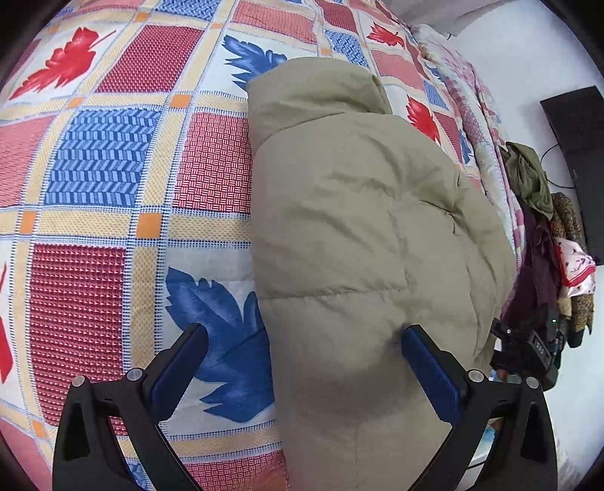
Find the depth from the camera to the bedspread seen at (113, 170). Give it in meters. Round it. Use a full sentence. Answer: Along the camera's viewing axis, the bedspread seen at (113, 170) is 0.13 meters out.
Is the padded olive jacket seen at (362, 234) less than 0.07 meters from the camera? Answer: No
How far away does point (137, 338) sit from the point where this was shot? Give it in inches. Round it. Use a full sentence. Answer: The range from the camera to point (137, 338) is 5 inches.
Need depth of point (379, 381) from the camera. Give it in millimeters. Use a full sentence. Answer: Point (379, 381) has a depth from the camera of 117 millimeters.
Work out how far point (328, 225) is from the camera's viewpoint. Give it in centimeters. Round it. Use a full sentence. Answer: Measured from the camera, point (328, 225) is 12 centimeters away.
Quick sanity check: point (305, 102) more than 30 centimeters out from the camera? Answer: No
